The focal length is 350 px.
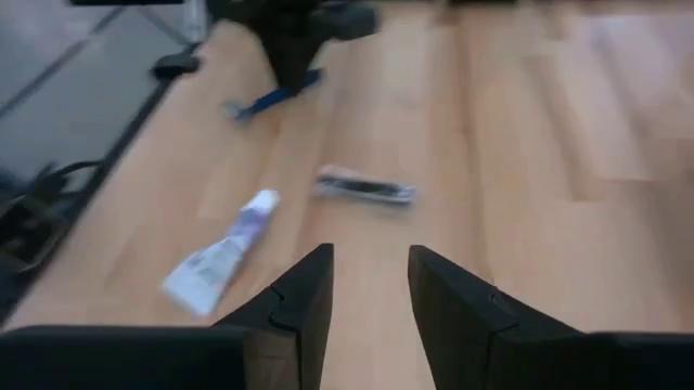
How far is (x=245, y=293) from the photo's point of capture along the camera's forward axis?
0.800ft

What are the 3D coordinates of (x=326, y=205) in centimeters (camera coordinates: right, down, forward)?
(-1.5, 0.7, 28.4)

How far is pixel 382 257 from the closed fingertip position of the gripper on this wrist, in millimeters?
146

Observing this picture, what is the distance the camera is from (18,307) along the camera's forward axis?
0.824ft

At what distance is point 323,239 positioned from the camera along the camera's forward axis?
26.5 centimetres

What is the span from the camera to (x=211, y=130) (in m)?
0.35

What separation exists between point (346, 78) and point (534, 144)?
0.20 metres

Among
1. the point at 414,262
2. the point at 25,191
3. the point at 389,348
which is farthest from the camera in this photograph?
the point at 25,191

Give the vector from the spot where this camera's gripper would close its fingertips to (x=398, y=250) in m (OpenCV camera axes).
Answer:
(0.028, 0.020, 0.145)

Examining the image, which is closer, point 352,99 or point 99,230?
point 99,230

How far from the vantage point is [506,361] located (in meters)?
0.06

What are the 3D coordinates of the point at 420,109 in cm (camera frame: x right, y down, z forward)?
(7.3, -8.5, 34.3)

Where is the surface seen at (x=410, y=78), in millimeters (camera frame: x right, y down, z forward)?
(70, -126, 374)

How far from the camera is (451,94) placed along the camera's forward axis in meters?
0.35

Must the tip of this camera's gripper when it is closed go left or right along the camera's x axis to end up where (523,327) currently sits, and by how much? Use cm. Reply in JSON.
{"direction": "right", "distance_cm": 2.0}

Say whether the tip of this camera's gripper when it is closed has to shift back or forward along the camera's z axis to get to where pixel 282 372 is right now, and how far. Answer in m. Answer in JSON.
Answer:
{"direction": "back", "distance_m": 0.059}

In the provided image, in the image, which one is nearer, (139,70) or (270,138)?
(270,138)

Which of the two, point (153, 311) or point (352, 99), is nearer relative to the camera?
point (153, 311)

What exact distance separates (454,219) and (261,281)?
149 mm

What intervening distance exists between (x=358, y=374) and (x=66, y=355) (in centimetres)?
19.9

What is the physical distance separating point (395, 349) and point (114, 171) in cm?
29.5

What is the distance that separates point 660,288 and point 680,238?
0.155 ft

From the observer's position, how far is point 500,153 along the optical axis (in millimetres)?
302

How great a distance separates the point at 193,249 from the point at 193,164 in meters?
0.09

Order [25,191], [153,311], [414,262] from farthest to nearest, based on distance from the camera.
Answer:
[25,191] > [153,311] > [414,262]

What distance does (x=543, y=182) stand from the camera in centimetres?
28.0

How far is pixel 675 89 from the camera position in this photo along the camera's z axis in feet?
1.09
